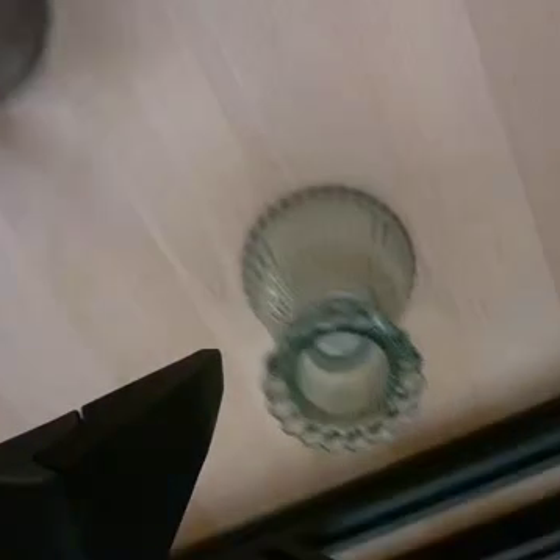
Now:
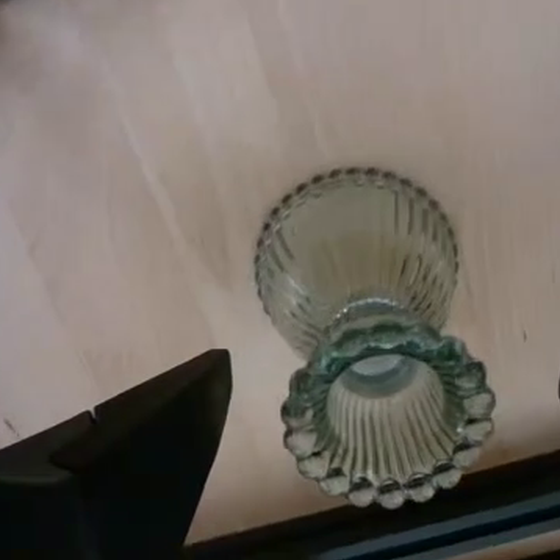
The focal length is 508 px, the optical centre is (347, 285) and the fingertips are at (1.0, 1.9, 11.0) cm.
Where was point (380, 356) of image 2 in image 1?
[331, 334]
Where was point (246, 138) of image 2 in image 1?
[221, 178]
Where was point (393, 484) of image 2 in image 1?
[356, 431]
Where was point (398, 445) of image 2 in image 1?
[360, 400]
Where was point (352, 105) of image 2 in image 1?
[305, 137]
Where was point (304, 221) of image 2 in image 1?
[277, 237]
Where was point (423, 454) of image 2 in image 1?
[379, 407]
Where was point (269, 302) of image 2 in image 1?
[257, 309]
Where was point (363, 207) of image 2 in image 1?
[324, 218]
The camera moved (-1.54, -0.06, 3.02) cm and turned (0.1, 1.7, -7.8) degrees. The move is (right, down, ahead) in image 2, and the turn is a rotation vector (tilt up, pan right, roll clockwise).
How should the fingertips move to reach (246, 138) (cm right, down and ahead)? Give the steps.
In image 1: (221, 178)
Lens distortion: small
Without the rotation = (221, 178) rotated by (-0.1, -1.7, 7.8) degrees = (221, 161)
Shift in x = 221 - 246 = -25 px
Pixels from centre = 221 - 347 = -126 px
Depth = (focal length × move right - pixels from centre × move ahead) / shift = (508 × (-1.54) - (-126) × 3.02) / (-25) = (-782.32 - (-380.52)) / (-25) = -401.8 / (-25) = 16.1 cm
Right of the camera = (x - centre x) × depth / focal length = (246 - 347) × 16.1 / 508 = -3.2 cm
Down from the camera = (y - centre y) × depth / focal length = (138 - 285) × 16.1 / 508 = -4.7 cm
Offset = (right, down, depth) - fingertips = (-3.2, -4.7, 16.1) - (1.0, 1.9, 11.0) = (-4.2, -6.6, 5.1) cm
Between the fingers? no
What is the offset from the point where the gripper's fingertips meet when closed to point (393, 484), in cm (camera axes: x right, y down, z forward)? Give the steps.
In image 1: (356, 431)
Lens distortion: small
Without the rotation = (356, 431) rotated by (-0.1, -1.7, 7.8) degrees = (321, 431)
Shift in x = 321 - 393 = -72 px
Pixels from centre = 321 - 347 = -26 px
Depth = (focal length × move right - pixels from centre × move ahead) / shift = (508 × (-1.54) - (-26) × 3.02) / (-72) = (-782.32 - (-78.52)) / (-72) = -703.8 / (-72) = 9.8 cm
Right of the camera = (x - centre x) × depth / focal length = (393 - 347) × 9.8 / 508 = 0.9 cm
Down from the camera = (y - centre y) × depth / focal length = (484 - 285) × 9.8 / 508 = 3.8 cm
Offset = (right, down, depth) - fingertips = (0.9, 3.8, 9.8) - (1.0, 1.9, 11.0) = (-0.1, 1.9, -1.2) cm
Between the fingers? maybe
